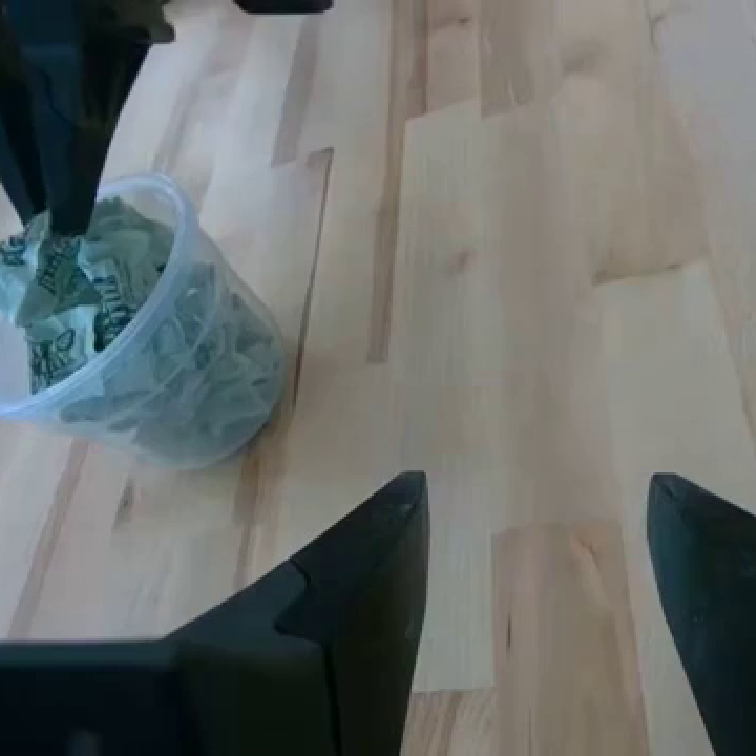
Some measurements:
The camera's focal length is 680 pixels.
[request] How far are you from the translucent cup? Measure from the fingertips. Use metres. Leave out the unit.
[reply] 0.180
